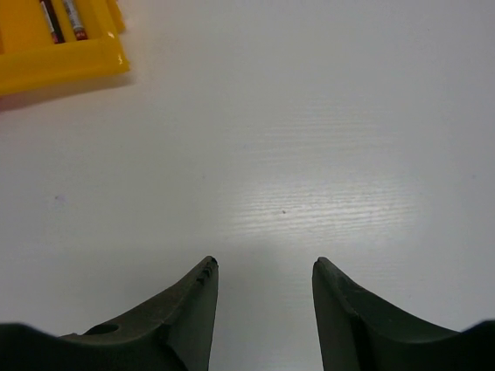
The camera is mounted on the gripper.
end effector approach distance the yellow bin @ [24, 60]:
18.3 centimeters
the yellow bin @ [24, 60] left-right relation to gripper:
left
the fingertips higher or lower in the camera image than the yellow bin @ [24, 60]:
lower
